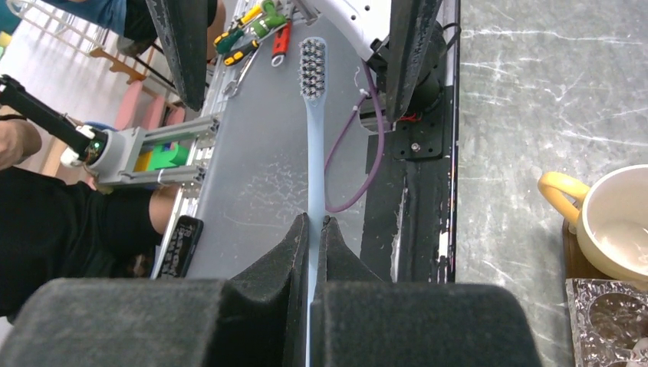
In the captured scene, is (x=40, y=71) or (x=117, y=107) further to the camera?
(x=117, y=107)

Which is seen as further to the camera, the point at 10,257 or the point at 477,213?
the point at 10,257

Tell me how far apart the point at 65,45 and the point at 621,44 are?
9.005ft

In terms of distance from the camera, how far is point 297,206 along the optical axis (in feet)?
1.812

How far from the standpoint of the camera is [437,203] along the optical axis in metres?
0.435

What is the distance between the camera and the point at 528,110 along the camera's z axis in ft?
1.367

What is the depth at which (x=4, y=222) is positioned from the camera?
0.782 meters

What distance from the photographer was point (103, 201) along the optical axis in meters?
0.942

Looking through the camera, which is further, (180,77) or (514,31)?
(514,31)

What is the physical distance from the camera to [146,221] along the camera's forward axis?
0.923 metres

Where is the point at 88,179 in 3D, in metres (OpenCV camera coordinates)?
(-0.696, -0.013, 0.988)

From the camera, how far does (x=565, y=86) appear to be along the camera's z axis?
0.404 meters

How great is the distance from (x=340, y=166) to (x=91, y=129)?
2.268 feet

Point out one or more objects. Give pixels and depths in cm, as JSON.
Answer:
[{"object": "light-blue toothbrush", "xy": [314, 137], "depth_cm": 13.1}]

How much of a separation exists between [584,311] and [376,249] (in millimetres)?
243

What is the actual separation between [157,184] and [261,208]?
0.370 m

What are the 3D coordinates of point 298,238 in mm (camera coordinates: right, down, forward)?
(-8, 18, 112)

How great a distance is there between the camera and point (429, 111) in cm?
47.7
